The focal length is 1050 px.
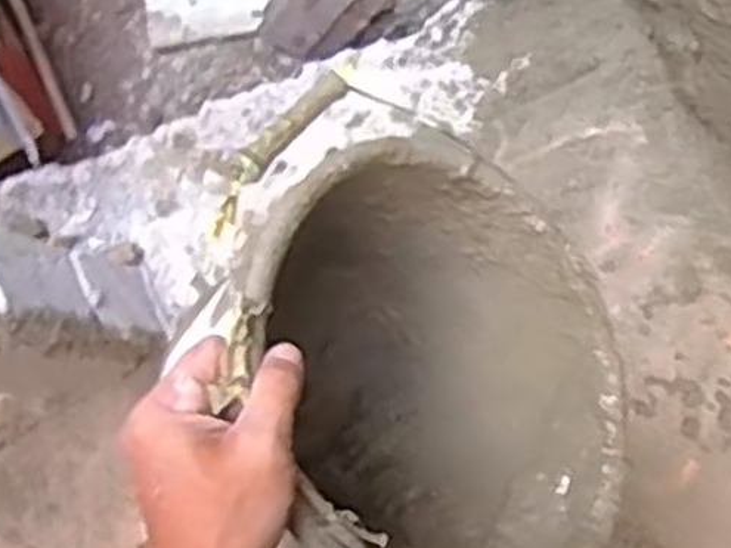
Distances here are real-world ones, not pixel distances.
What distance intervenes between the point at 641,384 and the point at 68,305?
2.105 feet

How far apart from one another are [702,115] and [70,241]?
79.9 cm

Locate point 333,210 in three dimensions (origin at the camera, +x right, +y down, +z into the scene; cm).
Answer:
(-2.0, -4.5, 73.5)

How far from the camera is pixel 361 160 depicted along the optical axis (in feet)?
1.960

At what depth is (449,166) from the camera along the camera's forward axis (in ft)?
2.069

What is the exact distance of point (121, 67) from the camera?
1.646m

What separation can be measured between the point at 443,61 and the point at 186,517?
982 mm

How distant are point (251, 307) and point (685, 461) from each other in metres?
0.834

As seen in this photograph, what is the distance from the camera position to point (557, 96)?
1.303 metres

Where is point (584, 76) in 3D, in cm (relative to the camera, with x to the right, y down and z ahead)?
(27.8, -25.2, 129.3)

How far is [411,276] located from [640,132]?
2.037 feet

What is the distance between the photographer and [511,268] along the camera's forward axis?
2.295 feet

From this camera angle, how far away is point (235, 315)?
0.530 m

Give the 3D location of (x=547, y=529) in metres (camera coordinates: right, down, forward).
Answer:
(0.120, 0.165, 0.684)

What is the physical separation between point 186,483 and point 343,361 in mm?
296

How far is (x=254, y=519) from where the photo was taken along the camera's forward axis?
496 mm

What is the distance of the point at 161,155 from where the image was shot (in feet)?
4.669

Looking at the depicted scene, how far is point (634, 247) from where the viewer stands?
125.0 cm
